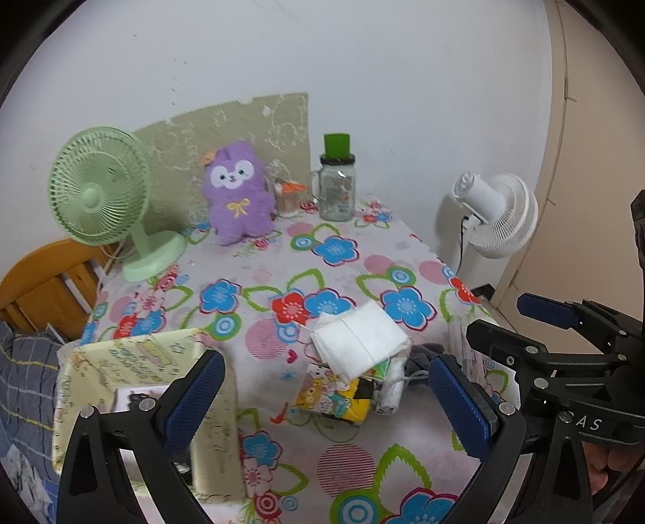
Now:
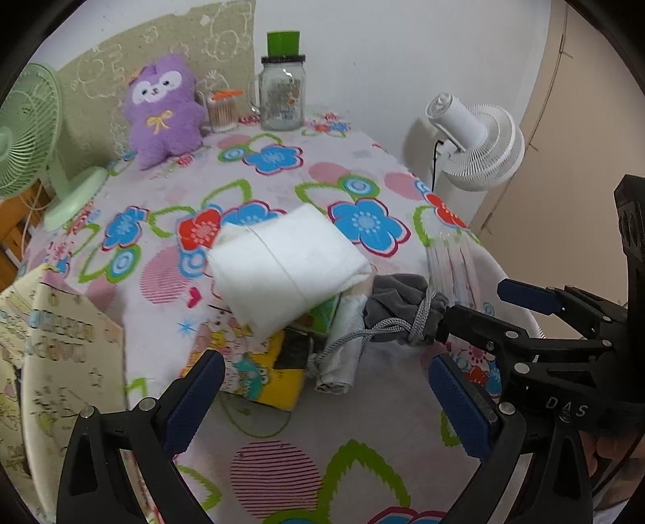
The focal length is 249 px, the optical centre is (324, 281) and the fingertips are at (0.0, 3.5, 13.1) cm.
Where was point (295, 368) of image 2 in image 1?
[366, 398]
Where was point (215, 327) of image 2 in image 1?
[315, 376]
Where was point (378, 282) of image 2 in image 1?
[414, 349]
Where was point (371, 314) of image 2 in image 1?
[409, 368]
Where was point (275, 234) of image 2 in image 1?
[354, 321]
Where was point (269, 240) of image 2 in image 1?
[351, 325]
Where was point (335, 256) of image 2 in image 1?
[390, 335]
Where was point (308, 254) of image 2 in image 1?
[375, 334]
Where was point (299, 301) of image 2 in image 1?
[370, 361]
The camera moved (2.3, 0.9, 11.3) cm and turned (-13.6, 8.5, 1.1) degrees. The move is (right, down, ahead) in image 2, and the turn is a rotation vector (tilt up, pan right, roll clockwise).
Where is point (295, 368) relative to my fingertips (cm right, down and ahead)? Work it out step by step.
In image 1: (366, 398)
Lens distortion: too large to triangulate
Depth by eye ≈ 13.5 cm
Right of the camera ≈ -1.7 cm
Down from the camera ≈ 5.0 cm
Offset = (right, down, depth) - fingertips = (-1.7, 5.0, 13.5) - (0.0, 3.5, 13.1) = (-1.7, 1.5, 0.4) cm
Between the fingers? maybe
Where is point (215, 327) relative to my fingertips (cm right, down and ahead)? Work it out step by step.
In image 1: (315, 376)
Lens distortion: too large to triangulate
Depth by eye ≈ 14.5 cm
Right of the camera ≈ -6.9 cm
Down from the camera ≈ 2.9 cm
Offset = (right, down, depth) - fingertips = (-6.9, 2.9, 14.5) - (0.0, 3.5, 13.1) = (-6.9, -0.6, 1.4) cm
Between the fingers? no
